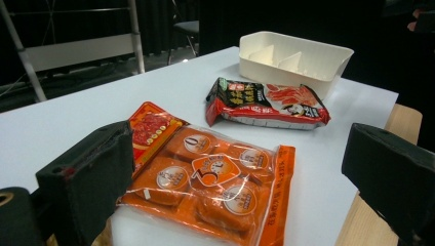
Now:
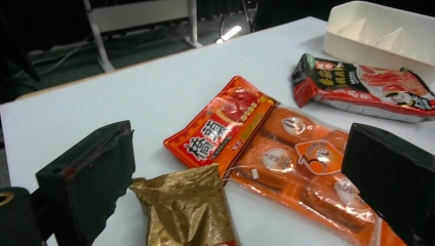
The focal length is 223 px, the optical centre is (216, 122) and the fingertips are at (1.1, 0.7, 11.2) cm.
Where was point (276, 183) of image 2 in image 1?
[168, 201]
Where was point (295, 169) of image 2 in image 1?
[188, 184]
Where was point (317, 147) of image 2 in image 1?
[214, 160]
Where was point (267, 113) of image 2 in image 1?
[172, 134]
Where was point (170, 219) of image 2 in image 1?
out of view
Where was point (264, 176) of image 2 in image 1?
[155, 195]
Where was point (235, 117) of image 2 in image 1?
[141, 141]
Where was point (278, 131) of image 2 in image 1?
[179, 150]
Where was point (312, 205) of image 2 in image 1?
[201, 217]
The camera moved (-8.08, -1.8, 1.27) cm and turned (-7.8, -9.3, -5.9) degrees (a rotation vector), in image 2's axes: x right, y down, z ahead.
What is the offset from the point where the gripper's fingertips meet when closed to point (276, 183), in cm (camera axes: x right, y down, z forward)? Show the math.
Same point in image 1: (168, 201)
Lens distortion: small
With the camera's turn undone = (168, 201) rotated by (7.8, 9.3, 5.9) degrees = (200, 164)
Shift in x = 200 - 276 = -76 px
Pixels from centre = 200 - 216 = -16 px
Depth = (focal length × move right - pixels from centre × move ahead) / shift = (223 × (-8.08) - (-16) × 1.27) / (-76) = (-1801.84 - (-20.32)) / (-76) = -1781.52 / (-76) = 23.4 cm
Right of the camera = (x - centre x) × depth / focal length = (276 - 216) × 23.4 / 223 = 6.3 cm
Down from the camera = (y - centre y) × depth / focal length = (183 - 122) × 23.4 / 223 = 6.4 cm
From the fingertips = (right, down, depth) - fingertips = (6.3, 6.4, 23.4) - (1.1, 0.7, 11.2) = (5.2, 5.7, 12.2) cm
Between the fingers? no
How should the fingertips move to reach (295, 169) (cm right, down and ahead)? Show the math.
Same point in image 1: (188, 184)
Lens distortion: small
With the camera's turn undone = (188, 184) rotated by (7.8, 9.3, 5.9) degrees = (220, 151)
Shift in x = 220 - 295 = -75 px
Pixels from centre = 220 - 216 = 4 px
Depth = (focal length × move right - pixels from centre × move ahead) / shift = (223 × (-8.08) - 4 × 1.27) / (-75) = (-1801.84 - 5.08) / (-75) = -1806.92 / (-75) = 24.1 cm
Right of the camera = (x - centre x) × depth / focal length = (295 - 216) × 24.1 / 223 = 8.5 cm
Down from the camera = (y - centre y) × depth / focal length = (169 - 122) × 24.1 / 223 = 5.1 cm
From the fingertips = (right, down, depth) - fingertips = (8.5, 5.1, 24.1) - (1.1, 0.7, 11.2) = (7.4, 4.4, 12.9) cm
Between the fingers? no
